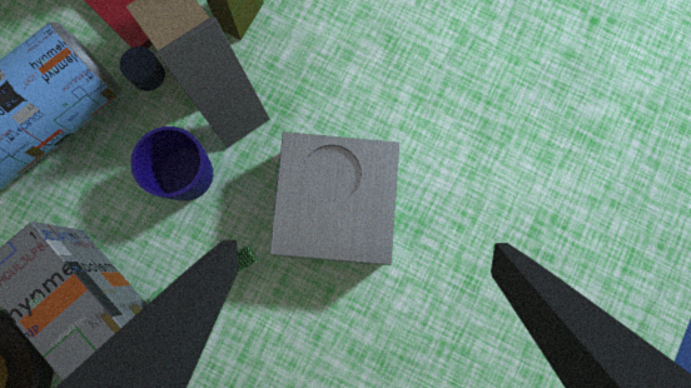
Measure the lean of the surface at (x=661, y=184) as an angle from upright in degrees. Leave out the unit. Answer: 90
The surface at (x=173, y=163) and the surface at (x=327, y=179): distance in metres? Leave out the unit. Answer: 0.132
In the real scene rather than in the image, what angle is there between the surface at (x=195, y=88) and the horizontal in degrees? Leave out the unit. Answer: 67
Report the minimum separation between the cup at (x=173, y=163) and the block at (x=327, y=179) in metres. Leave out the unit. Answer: 0.054
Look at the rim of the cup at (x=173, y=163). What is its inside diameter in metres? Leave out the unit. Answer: 0.047
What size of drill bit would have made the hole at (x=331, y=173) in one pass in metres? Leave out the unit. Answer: 0.043
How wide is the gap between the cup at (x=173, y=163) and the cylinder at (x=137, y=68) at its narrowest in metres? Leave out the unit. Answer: 0.053
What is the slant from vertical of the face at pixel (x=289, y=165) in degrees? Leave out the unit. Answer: 90
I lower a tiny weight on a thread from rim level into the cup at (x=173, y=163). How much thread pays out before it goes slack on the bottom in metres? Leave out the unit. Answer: 0.041
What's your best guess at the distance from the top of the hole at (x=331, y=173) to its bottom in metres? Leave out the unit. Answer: 0.004
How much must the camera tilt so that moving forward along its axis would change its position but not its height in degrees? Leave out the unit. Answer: 80
